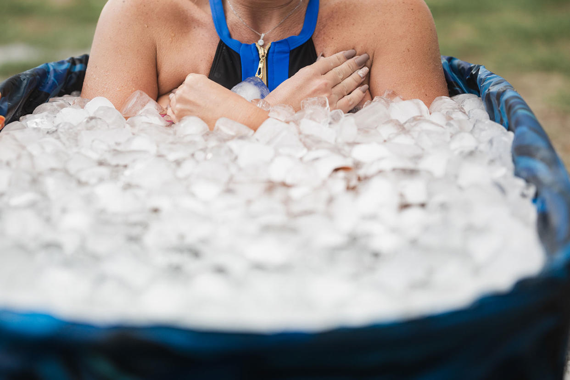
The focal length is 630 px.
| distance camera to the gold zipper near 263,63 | 105.9cm |
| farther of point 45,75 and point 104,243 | point 45,75 |
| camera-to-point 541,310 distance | 57.5cm |
